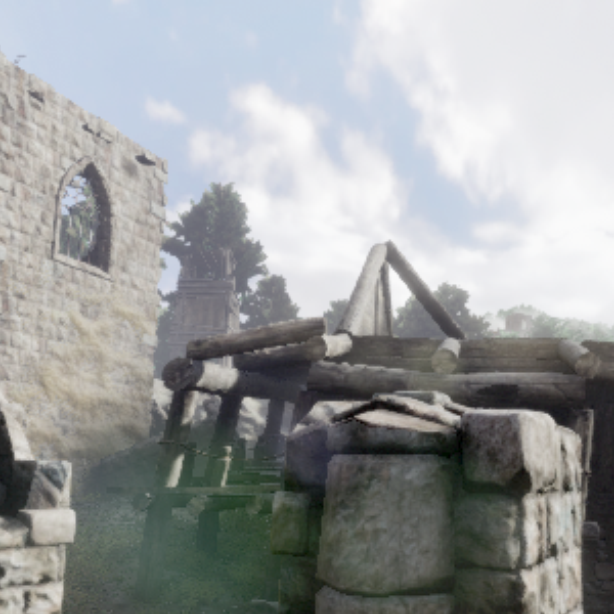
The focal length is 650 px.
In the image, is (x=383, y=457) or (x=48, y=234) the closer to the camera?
(x=383, y=457)

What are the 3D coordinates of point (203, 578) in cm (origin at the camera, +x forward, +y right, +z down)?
(1246, -201, 533)

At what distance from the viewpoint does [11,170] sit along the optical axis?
1779 centimetres

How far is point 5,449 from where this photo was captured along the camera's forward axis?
6.56 metres

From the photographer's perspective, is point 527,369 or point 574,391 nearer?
point 574,391

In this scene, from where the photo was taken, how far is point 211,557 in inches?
524

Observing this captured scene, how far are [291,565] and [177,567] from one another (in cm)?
1062

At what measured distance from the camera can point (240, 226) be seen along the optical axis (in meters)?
49.8

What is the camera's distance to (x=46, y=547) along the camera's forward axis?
19.5ft

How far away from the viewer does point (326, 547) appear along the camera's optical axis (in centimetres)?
290

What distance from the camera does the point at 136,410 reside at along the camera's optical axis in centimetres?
2037

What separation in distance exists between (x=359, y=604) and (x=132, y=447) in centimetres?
1753

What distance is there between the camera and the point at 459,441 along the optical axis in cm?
290

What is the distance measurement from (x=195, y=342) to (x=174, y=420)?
1418 mm

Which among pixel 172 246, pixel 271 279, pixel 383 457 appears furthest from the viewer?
pixel 271 279

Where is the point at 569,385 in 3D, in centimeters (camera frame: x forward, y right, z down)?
(993, 418, 126)

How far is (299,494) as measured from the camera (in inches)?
130

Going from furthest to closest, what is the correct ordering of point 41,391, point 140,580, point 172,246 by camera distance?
point 172,246
point 41,391
point 140,580

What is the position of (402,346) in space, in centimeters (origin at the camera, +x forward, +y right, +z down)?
(1305, 194, 84)

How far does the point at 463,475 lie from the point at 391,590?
603 mm

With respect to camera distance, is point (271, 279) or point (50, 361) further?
point (271, 279)

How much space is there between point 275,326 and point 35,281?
8.92 meters

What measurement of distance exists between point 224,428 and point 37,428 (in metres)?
6.16
